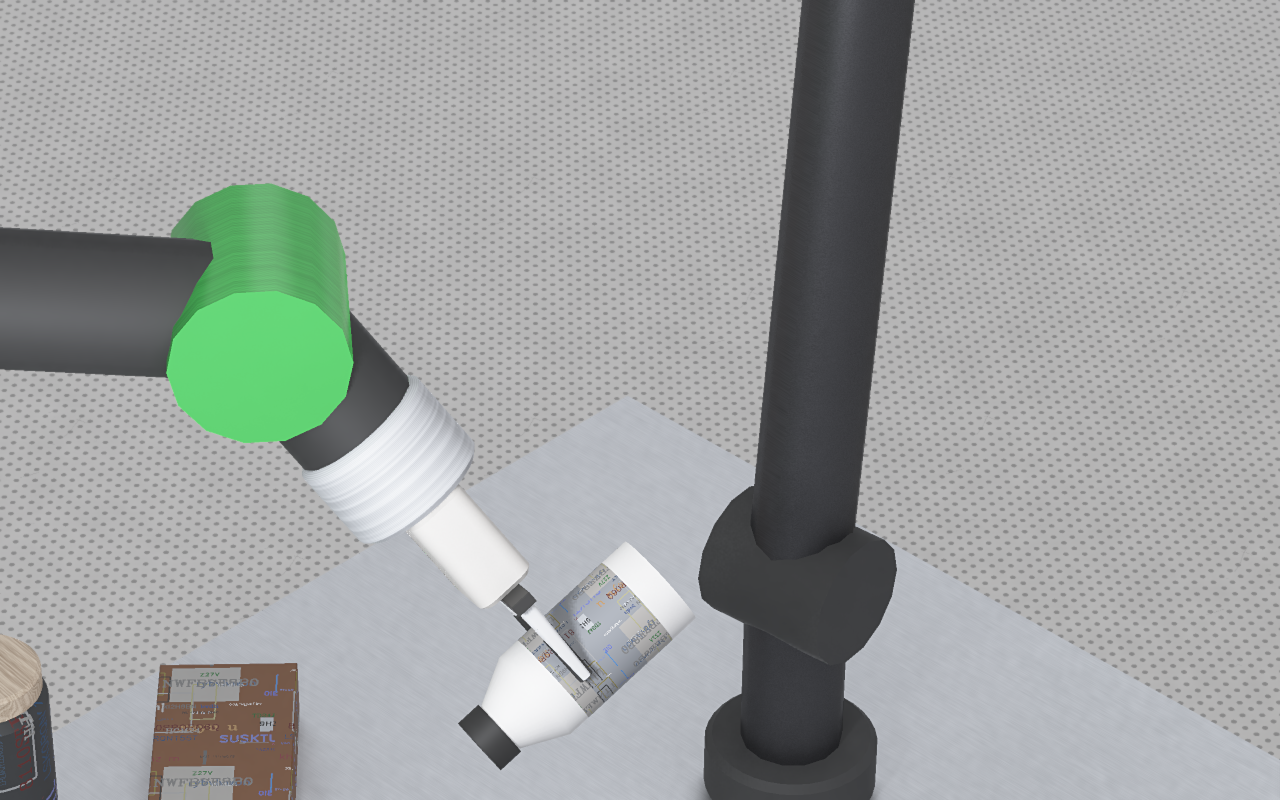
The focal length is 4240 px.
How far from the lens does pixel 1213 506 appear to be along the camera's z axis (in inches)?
159.30

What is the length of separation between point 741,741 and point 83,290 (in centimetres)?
57.7

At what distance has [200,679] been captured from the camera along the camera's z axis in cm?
234.5

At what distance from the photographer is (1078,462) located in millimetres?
4103

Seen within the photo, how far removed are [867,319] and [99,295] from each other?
0.448 meters

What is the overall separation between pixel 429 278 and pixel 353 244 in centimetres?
10.3

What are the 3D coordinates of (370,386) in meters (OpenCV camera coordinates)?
(-0.122, -0.006, 1.925)

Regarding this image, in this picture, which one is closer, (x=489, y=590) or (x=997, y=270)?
(x=489, y=590)

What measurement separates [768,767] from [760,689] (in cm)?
4.8

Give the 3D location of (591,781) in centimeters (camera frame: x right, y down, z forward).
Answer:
(-2.7, 21.0, 233.4)

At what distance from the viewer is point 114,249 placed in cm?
189.2

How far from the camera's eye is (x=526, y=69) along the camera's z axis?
15.428ft

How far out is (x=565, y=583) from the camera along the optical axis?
248.1 centimetres

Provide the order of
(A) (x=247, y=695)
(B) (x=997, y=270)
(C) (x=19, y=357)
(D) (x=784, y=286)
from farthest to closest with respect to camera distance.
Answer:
(B) (x=997, y=270) → (A) (x=247, y=695) → (D) (x=784, y=286) → (C) (x=19, y=357)

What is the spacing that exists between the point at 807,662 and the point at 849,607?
0.044 m

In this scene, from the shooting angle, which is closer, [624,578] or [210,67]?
[624,578]

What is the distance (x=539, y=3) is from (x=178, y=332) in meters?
2.973

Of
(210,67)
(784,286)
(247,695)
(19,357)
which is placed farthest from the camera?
(210,67)

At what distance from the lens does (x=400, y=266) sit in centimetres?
437.3

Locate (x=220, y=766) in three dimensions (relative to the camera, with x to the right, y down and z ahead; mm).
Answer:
(-226, 197, 2284)

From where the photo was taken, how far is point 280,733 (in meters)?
2.308

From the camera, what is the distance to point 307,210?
194.2 cm

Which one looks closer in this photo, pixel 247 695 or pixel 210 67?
pixel 247 695
